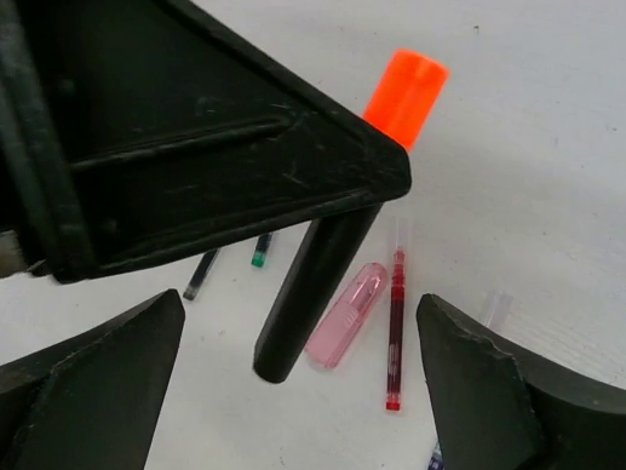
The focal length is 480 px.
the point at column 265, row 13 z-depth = 50.0 cm
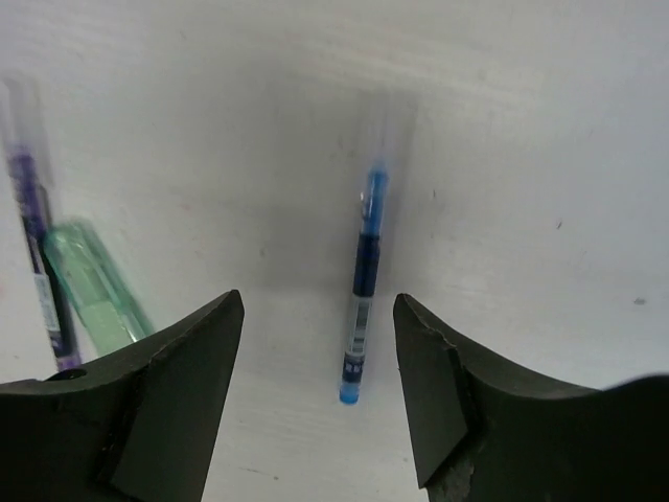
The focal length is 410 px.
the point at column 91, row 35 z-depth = 16.0 cm
